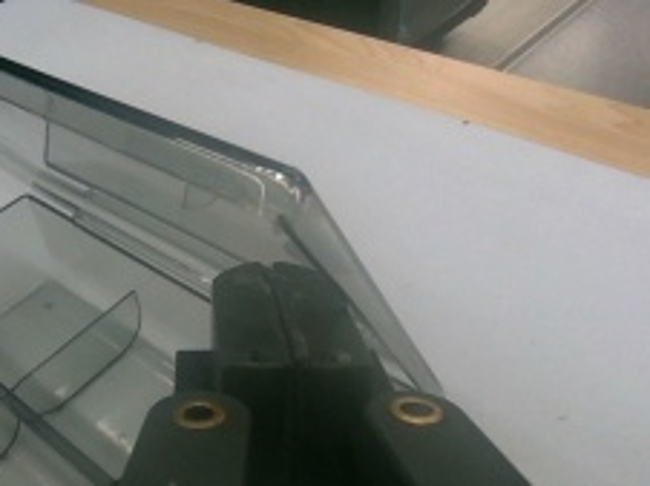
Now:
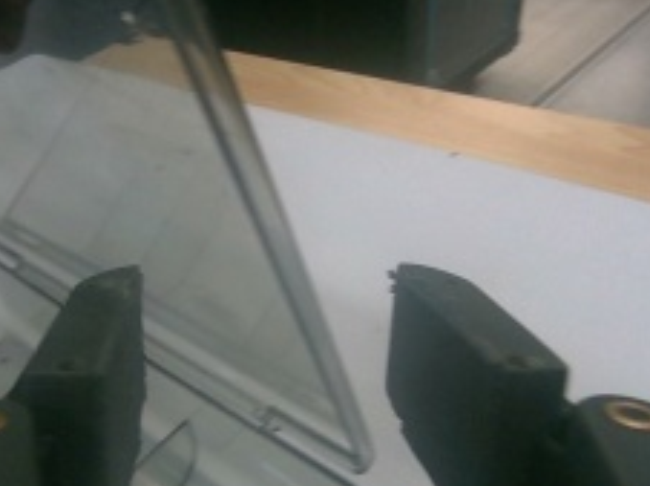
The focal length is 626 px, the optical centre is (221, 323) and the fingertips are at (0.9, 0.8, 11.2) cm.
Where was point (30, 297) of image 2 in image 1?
[89, 244]
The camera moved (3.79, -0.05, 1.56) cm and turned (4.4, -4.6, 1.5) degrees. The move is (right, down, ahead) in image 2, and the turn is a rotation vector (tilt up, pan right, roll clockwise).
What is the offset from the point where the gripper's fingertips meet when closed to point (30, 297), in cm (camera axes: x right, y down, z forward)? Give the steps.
Match in image 1: (89, 244)
Lens distortion: small
Corrected for the turn = (89, 244) rotated by (-4.4, 4.6, -1.5) degrees = (140, 296)
Shift in x = 140 - 30 = 110 px
Pixels from centre = 140 - 221 = -81 px
Depth = (focal length · move right - pixels from centre · move ahead) / shift = (626 · 3.79 - (-81) · 1.56) / 110 = (2372.54 - (-126.36)) / 110 = 2498.9 / 110 = 22.7 cm
Right of the camera = (x - centre x) · depth / focal length = (30 - 221) · 22.7 / 626 = -6.9 cm
Down from the camera = (y - centre y) · depth / focal length = (297 - 323) · 22.7 / 626 = -0.9 cm
From the fingertips = (right, down, depth) - fingertips = (-6.9, -0.9, 22.7) - (0.9, 0.8, 11.2) = (-7.8, -1.7, 11.5) cm
Between the fingers? no
